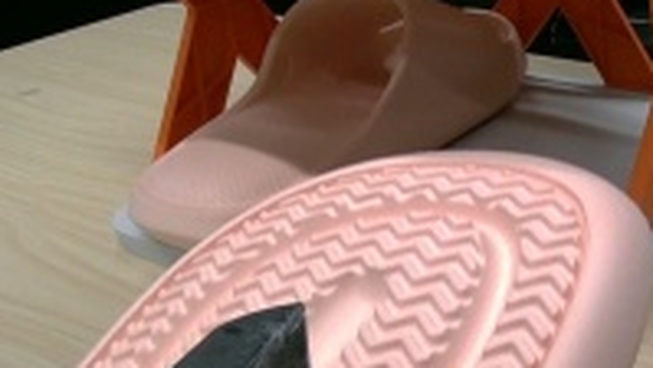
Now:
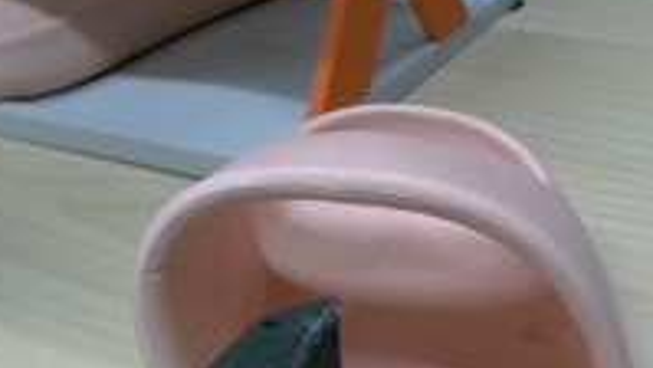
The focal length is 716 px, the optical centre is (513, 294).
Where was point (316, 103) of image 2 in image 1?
hidden
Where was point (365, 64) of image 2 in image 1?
hidden
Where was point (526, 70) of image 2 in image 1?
out of view
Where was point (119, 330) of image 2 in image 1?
out of view
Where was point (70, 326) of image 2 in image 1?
out of view
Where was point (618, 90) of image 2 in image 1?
out of view
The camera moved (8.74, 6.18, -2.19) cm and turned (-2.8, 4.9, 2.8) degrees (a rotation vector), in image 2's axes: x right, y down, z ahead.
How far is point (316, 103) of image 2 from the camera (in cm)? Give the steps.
Match in image 1: hidden, so can't triangulate
Depth ≈ 28.0 cm
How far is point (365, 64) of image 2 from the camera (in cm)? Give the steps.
Match in image 1: hidden, so can't triangulate
Depth ≈ 29.7 cm
